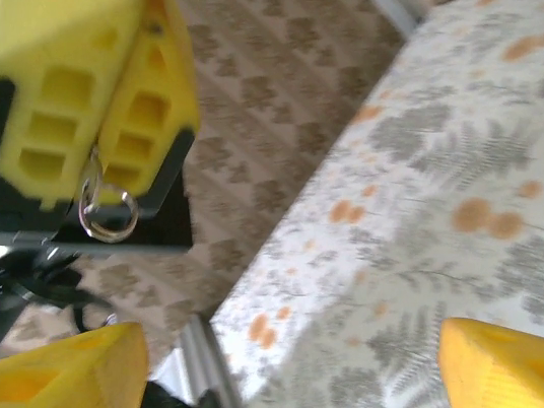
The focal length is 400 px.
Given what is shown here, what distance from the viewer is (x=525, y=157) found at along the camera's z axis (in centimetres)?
36.5

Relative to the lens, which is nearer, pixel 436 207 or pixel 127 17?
pixel 127 17

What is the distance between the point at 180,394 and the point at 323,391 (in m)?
0.324

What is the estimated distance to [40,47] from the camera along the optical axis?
8.0 cm

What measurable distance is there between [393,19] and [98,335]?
85.5 centimetres

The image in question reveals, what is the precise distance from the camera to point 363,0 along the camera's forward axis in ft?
2.496

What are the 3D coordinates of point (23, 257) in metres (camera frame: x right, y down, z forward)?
(-0.090, 0.019, 0.147)

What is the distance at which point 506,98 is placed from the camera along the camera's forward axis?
42.9cm

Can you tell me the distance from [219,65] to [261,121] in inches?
4.90

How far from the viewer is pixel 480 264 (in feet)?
1.122

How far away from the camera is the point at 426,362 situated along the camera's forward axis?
33.2 cm

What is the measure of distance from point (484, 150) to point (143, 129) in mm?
409

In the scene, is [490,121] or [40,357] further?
[490,121]

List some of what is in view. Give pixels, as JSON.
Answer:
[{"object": "small silver ring", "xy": [109, 215]}]

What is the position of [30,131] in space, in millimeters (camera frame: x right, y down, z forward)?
(-56, -17, 93)

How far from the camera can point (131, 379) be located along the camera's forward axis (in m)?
0.088

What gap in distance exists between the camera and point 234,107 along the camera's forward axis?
0.723 m

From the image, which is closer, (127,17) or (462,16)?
(127,17)
